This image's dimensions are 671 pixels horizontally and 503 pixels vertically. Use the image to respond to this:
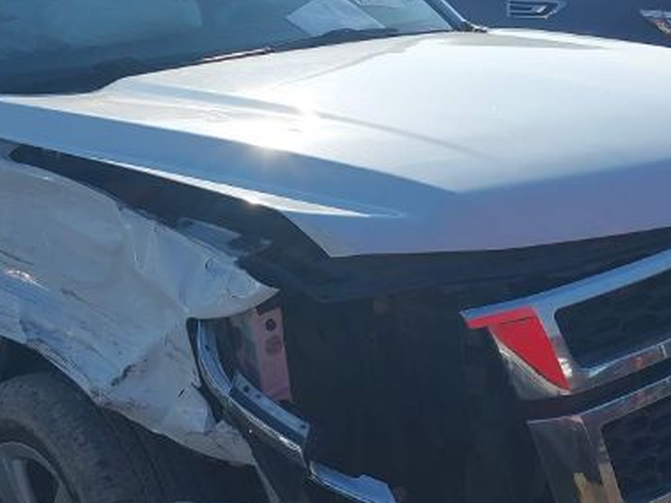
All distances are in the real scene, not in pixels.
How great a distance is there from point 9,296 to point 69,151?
1.25 feet

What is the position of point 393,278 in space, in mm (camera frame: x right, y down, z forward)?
(94, 45, 2140)

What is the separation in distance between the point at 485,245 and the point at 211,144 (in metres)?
0.60

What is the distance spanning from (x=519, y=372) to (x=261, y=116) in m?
0.80

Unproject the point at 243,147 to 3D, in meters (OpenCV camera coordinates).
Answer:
(-0.17, -0.19, 2.36)

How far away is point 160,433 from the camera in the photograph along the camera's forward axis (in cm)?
234

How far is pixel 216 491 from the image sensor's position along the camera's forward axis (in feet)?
7.94

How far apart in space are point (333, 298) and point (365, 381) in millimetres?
179

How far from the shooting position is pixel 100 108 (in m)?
2.73

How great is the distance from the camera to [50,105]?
9.08 ft

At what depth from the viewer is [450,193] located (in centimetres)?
210

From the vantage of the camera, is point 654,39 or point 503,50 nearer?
point 503,50

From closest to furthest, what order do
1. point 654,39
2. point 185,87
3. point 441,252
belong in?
1. point 441,252
2. point 185,87
3. point 654,39

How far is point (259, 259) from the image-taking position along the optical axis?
2.20m

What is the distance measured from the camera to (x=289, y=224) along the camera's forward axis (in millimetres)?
2205

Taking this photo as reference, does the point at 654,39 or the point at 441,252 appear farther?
the point at 654,39

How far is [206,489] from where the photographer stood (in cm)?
243

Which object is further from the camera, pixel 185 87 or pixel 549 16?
pixel 549 16

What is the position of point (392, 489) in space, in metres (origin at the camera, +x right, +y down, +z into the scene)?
(0.09, 0.39, 2.15)

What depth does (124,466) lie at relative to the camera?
8.13 ft

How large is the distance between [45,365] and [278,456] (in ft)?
2.92

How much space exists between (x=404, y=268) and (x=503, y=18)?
6133mm

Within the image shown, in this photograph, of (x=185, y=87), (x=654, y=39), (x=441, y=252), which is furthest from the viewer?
(x=654, y=39)
